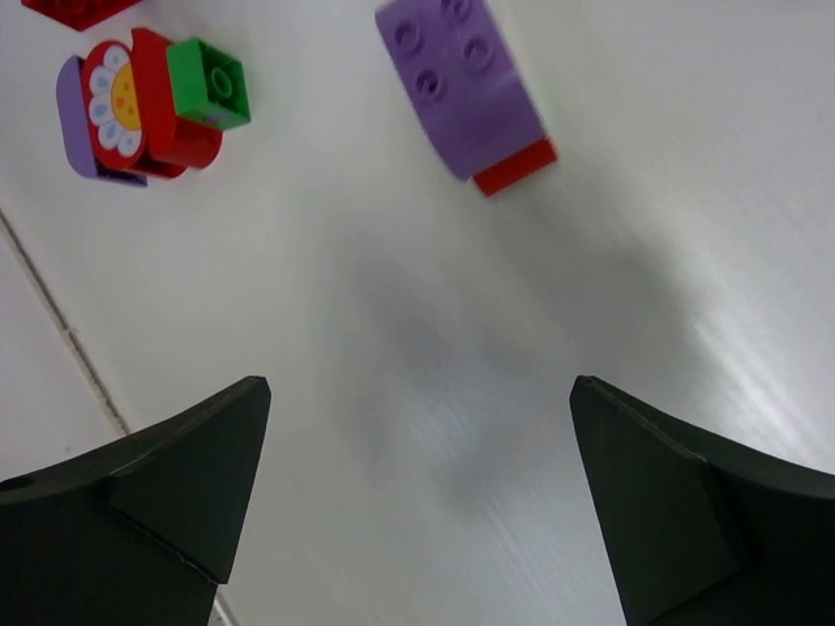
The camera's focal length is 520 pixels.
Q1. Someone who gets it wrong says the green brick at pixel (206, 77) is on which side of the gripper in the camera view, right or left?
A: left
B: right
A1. B

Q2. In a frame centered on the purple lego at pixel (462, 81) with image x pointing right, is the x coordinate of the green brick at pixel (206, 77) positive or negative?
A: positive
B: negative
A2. B

